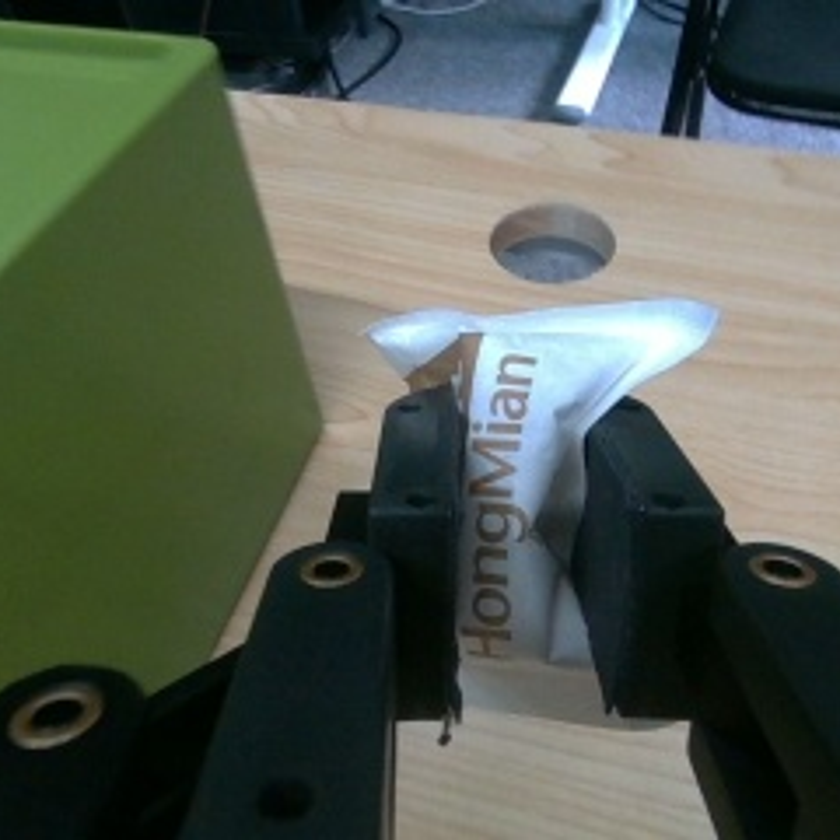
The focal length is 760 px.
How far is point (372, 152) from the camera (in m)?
0.355
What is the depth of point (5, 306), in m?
0.117
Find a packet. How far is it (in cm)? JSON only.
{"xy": [533, 460], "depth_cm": 9.2}
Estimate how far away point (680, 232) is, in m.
0.304
